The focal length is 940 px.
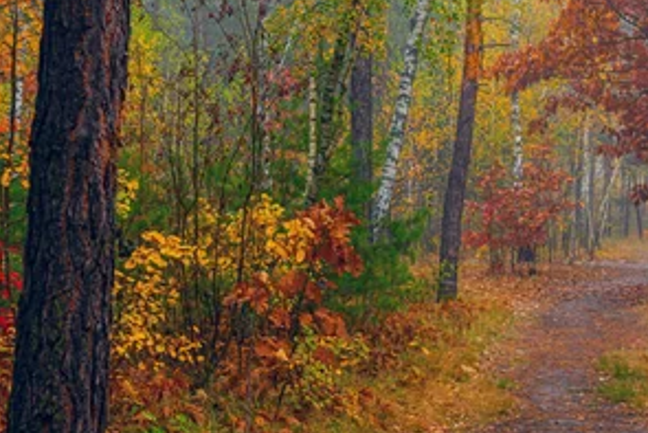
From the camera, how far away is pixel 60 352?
4359mm

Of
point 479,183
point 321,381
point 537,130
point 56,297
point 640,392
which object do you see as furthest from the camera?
point 479,183

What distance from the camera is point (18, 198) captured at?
842cm

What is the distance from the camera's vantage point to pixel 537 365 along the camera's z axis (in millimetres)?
12811

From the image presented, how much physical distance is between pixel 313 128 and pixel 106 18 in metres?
6.01

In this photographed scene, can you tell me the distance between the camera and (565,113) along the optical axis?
111 feet

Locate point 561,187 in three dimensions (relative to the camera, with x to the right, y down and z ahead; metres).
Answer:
(6.73, -0.81, 26.40)

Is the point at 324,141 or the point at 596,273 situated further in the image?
the point at 596,273

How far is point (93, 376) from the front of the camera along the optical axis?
447 cm

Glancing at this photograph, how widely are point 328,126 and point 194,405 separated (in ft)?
10.9

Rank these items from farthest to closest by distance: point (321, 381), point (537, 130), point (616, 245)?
point (616, 245) → point (537, 130) → point (321, 381)

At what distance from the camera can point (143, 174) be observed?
29.7 feet

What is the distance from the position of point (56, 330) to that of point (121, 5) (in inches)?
61.3

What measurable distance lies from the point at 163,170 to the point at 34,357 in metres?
5.23

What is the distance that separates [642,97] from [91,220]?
19550 millimetres

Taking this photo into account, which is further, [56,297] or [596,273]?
[596,273]

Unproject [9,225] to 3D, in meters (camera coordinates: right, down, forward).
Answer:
(-2.71, 0.08, 8.16)

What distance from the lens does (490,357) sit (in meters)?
13.3

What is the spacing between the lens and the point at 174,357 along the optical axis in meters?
8.61

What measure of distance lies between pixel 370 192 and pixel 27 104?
18.9ft

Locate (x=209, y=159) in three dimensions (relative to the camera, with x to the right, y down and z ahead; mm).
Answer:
(-1069, -536, 8815)

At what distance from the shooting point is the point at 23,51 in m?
10.8
